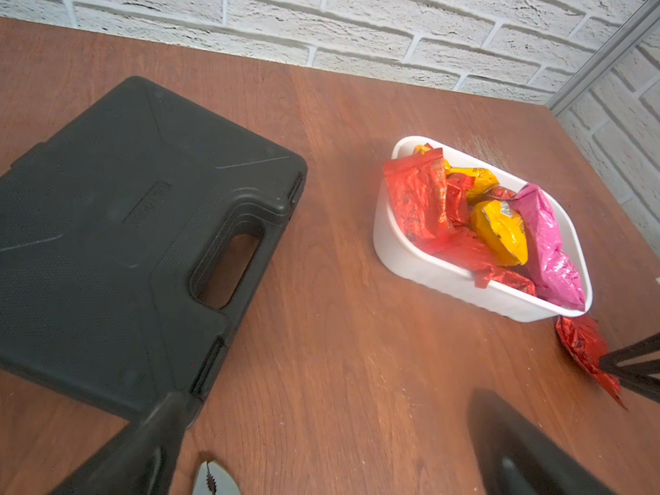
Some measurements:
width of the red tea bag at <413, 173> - 48 millimetres
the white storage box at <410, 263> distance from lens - 306 millimetres
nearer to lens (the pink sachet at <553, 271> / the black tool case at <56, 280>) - the black tool case
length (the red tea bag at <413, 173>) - 90 millimetres
